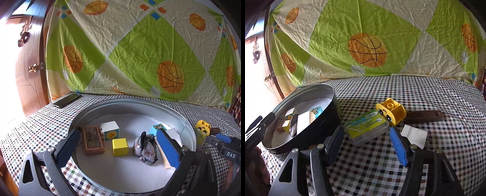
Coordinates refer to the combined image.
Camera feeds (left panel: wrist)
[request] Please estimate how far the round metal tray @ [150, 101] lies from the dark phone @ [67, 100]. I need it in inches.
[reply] 15.1
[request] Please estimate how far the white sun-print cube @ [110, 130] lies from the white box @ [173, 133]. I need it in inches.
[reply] 5.5
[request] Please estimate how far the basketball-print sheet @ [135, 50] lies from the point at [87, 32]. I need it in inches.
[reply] 10.7
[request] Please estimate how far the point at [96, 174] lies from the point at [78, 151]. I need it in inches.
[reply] 2.5
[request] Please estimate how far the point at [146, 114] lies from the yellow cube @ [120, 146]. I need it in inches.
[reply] 6.9
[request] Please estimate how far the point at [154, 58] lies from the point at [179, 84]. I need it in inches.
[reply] 7.1
